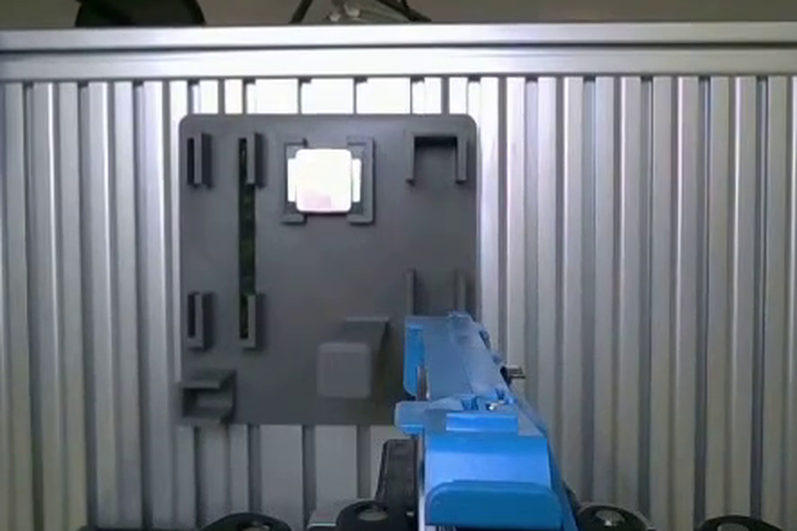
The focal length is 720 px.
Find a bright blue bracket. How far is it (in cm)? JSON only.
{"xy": [488, 476], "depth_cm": 11.2}
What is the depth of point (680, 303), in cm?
49.5
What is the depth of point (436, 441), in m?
0.120
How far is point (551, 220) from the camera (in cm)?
49.6
